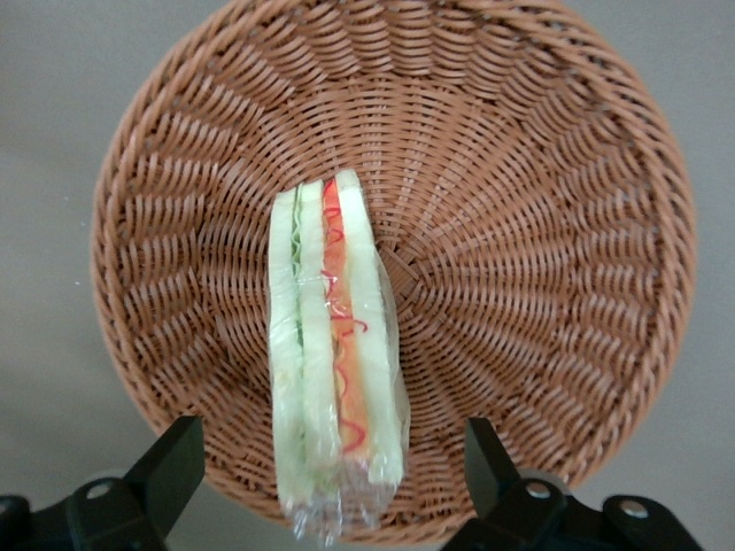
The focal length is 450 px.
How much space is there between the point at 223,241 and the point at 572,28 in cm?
20.1

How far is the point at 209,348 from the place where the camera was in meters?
0.269

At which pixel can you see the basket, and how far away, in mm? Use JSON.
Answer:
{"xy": [540, 230], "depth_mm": 244}

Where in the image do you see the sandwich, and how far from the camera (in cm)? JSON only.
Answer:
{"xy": [334, 357], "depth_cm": 17.7}

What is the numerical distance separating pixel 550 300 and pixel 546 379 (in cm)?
4.8

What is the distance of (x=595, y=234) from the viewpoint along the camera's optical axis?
0.772 ft

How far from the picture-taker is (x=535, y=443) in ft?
0.817

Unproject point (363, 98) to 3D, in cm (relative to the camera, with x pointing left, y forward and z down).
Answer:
(0.4, 23.6, -9.8)

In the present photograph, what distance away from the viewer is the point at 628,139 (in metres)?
0.196

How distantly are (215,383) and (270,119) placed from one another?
155mm

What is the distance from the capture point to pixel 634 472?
0.296m

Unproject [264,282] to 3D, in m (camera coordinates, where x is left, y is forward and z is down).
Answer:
(0.061, 0.257, 0.001)

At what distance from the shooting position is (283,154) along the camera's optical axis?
242 mm

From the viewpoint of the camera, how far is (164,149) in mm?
217

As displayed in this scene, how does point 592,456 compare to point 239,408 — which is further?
point 239,408

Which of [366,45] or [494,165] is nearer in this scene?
[366,45]

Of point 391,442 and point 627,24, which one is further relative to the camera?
point 627,24

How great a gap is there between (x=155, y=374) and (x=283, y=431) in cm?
11.1

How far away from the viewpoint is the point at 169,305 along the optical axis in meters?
0.251
